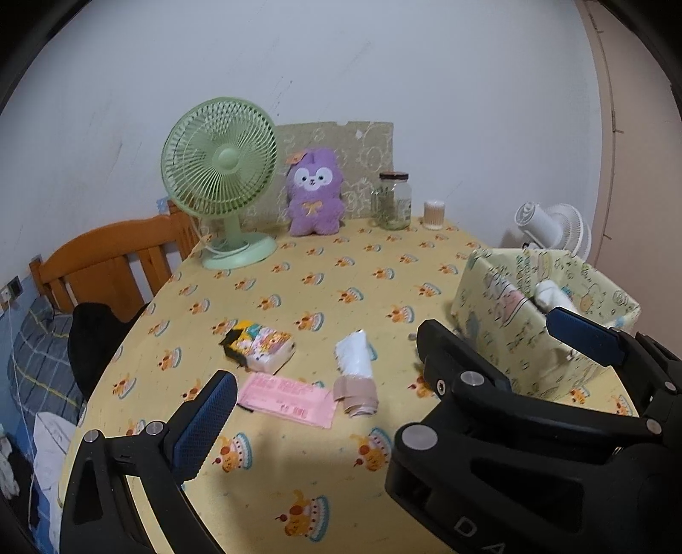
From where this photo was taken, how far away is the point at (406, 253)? 50.4 cm
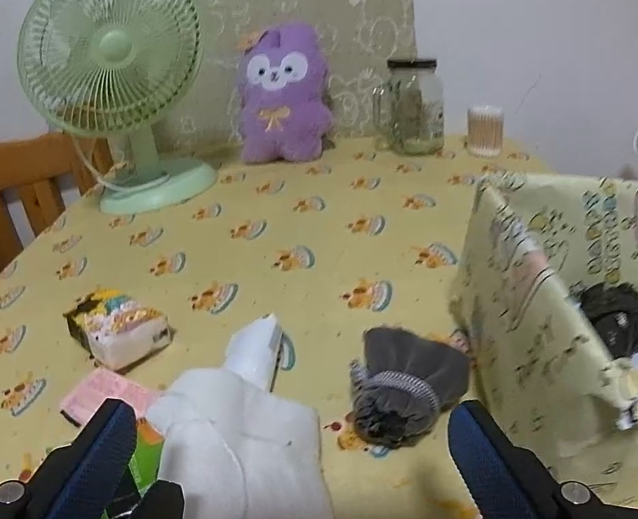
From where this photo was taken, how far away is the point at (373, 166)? 56.1 cm
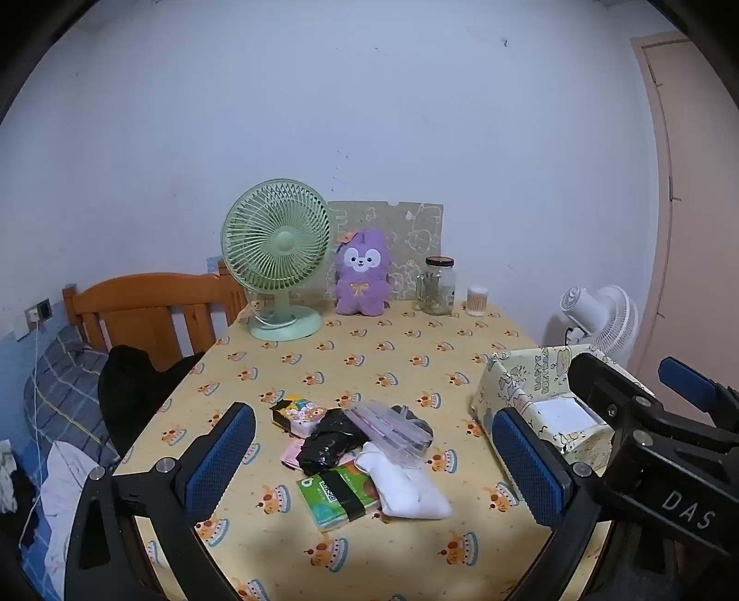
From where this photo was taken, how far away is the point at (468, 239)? 77.0 cm
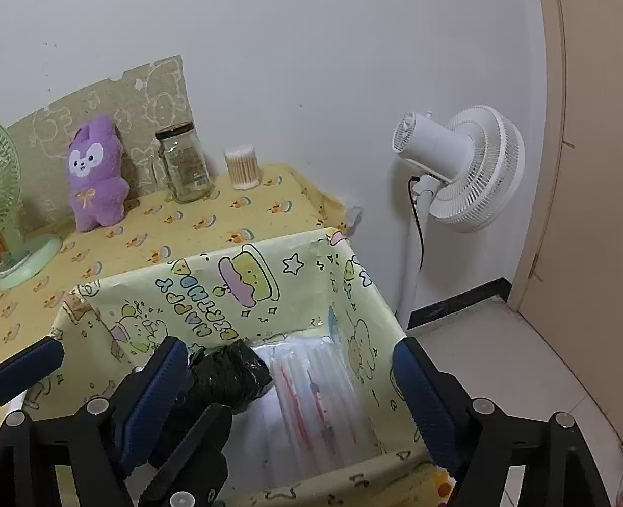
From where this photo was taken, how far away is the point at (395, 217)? 84.6 cm
